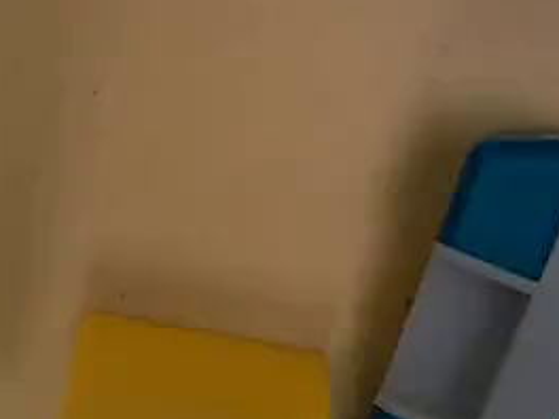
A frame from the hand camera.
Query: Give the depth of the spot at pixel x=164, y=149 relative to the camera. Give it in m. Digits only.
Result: 0.102
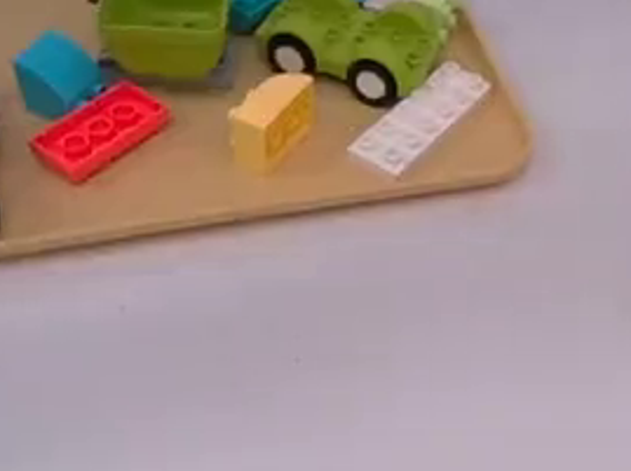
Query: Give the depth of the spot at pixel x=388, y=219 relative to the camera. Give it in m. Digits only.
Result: 0.470
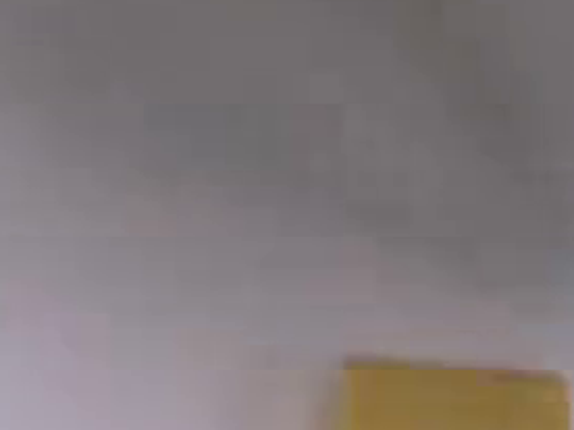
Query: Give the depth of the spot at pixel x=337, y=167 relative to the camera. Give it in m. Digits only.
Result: 0.094
